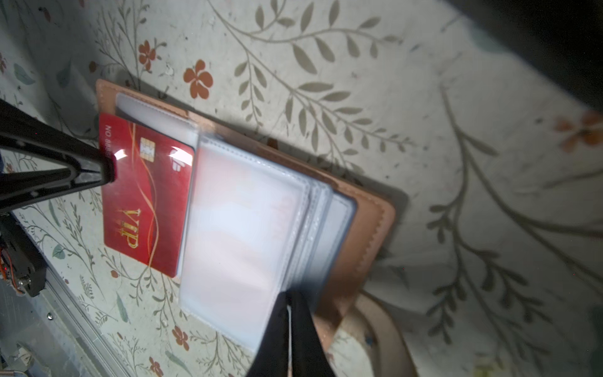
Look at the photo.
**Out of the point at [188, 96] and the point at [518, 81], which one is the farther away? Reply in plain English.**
The point at [188, 96], by depth.

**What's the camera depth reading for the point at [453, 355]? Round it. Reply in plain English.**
Around 8 cm.

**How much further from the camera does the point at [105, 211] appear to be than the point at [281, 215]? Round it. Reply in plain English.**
5 cm, approximately.

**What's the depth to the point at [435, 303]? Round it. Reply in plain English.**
That's 8 cm.

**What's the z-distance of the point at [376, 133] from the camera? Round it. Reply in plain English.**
That's 7 cm.

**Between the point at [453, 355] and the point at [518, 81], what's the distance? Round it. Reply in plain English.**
That's roughly 9 cm.

